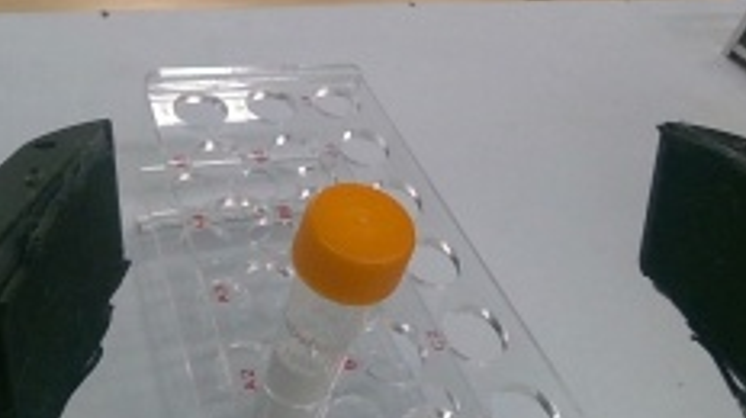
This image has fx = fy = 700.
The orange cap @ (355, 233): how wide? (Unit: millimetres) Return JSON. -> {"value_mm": 20}
